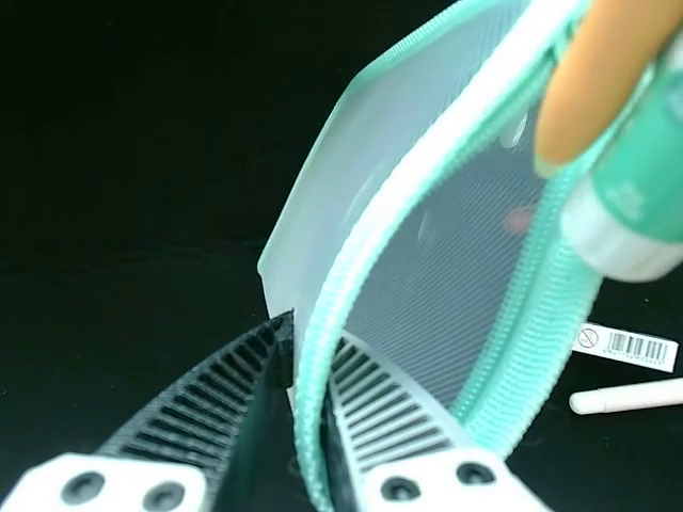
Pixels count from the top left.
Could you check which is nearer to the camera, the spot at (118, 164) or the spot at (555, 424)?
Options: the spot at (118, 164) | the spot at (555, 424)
the spot at (555, 424)
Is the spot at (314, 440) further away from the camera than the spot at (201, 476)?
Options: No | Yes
Yes
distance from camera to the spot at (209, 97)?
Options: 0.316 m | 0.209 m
0.316 m
